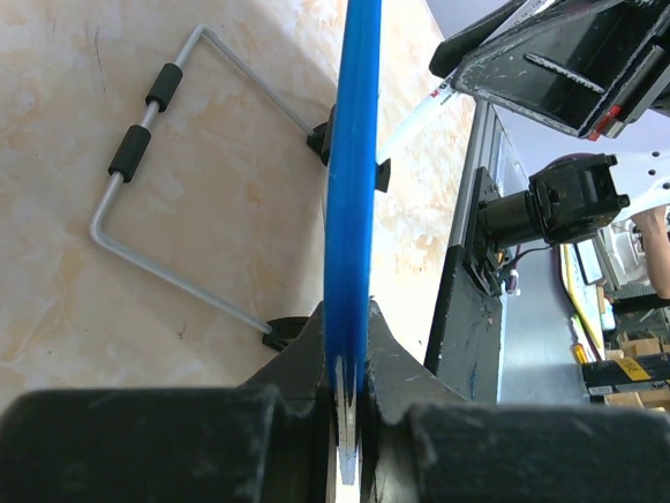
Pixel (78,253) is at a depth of 0.180 m.
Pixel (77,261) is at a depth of 0.178 m.
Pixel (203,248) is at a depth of 0.228 m.
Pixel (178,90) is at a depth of 0.239 m.
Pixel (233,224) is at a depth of 0.248 m.
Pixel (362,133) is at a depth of 0.069 m.
